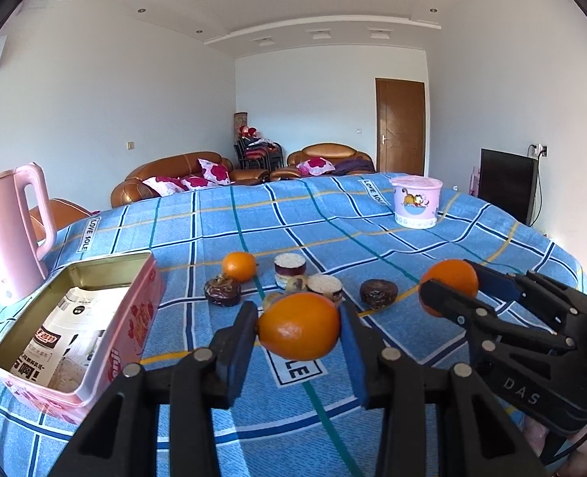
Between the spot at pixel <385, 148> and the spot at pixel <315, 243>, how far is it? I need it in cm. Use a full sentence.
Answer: The segment joining the spot at pixel <315, 243> and the spot at pixel <385, 148> has a length of 416 centimeters.
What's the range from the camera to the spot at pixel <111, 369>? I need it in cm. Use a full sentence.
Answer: By my estimate, the spot at pixel <111, 369> is 11 centimeters from the camera.
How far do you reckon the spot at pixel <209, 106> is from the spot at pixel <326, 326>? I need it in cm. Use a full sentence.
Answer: The distance of the spot at pixel <209, 106> from the spot at pixel <326, 326> is about 424 centimeters.
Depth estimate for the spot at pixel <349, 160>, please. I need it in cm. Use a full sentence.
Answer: The depth of the spot at pixel <349, 160> is 351 centimeters.
